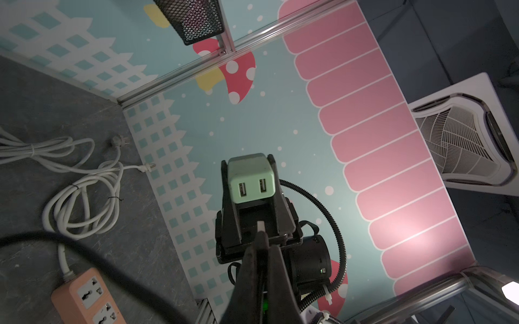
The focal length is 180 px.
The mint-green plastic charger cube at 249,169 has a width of 4.0 cm.
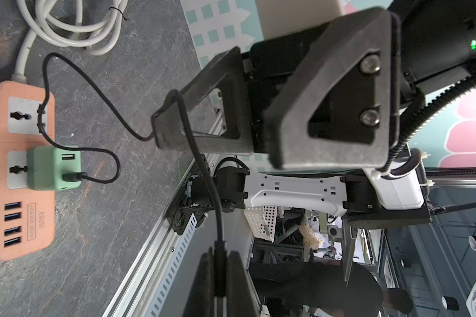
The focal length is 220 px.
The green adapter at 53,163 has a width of 5.1 cm.
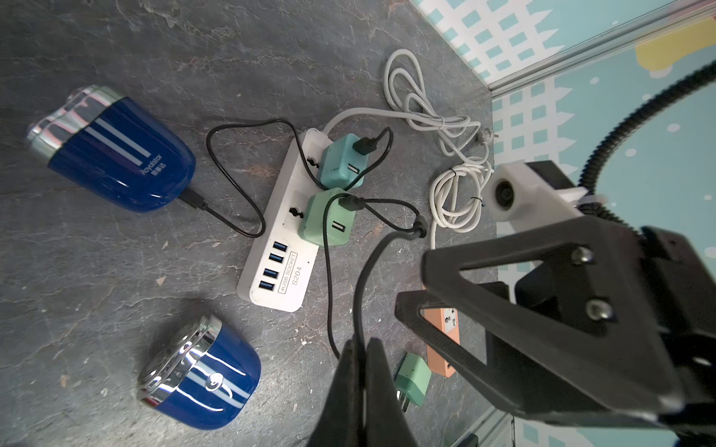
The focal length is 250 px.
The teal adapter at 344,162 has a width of 4.1 cm.
